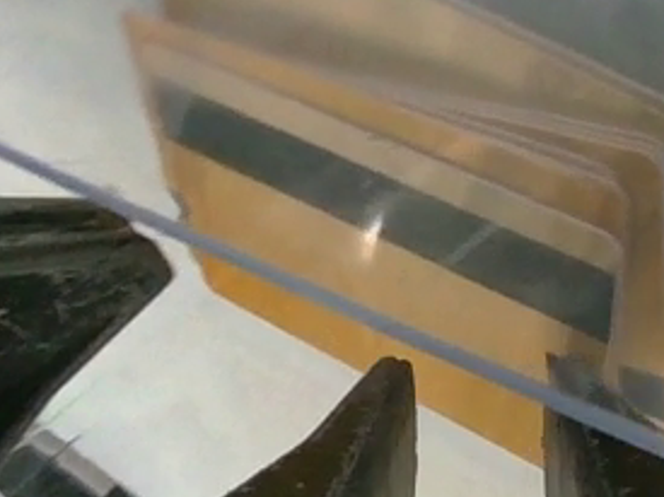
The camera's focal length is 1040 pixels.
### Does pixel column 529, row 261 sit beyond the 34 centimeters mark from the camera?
No

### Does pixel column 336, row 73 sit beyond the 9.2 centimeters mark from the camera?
Yes

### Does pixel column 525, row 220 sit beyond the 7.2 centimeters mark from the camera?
Yes

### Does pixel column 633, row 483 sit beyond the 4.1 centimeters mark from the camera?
Yes

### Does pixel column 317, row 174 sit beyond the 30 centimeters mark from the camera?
No

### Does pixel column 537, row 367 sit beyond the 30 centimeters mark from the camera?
No

